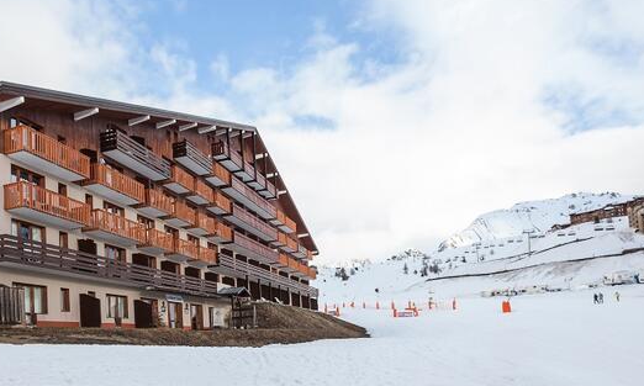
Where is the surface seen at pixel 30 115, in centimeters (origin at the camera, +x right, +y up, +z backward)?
(-1249, 335, -2534)

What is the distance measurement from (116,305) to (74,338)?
11.7 meters

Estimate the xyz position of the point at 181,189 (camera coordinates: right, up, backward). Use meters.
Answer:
(-8.73, 0.23, -37.54)

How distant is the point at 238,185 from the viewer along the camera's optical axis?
1890 inches

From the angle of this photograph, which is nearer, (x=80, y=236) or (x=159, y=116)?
(x=80, y=236)

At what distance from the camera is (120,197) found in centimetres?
3095

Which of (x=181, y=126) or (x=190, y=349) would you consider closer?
(x=190, y=349)

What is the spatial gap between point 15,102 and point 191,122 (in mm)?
16071

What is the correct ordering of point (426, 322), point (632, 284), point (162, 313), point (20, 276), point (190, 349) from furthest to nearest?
1. point (632, 284)
2. point (426, 322)
3. point (162, 313)
4. point (20, 276)
5. point (190, 349)

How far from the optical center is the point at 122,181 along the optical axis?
30.6 m

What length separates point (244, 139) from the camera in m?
50.8

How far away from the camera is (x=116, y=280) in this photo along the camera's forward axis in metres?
28.9

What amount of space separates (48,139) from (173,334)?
9.75 metres

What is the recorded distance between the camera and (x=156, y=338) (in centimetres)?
2229

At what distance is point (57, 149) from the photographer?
25483 mm

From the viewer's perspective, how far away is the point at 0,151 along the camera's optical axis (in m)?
22.9

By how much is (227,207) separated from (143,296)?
13.7 meters

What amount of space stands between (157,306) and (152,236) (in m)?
3.97

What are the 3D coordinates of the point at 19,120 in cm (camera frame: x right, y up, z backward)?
(-1258, 305, -2454)

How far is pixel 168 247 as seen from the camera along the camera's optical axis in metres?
34.3

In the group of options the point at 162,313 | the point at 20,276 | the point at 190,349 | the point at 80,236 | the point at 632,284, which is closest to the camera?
the point at 190,349

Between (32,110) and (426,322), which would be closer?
(32,110)

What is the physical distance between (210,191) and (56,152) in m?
17.3
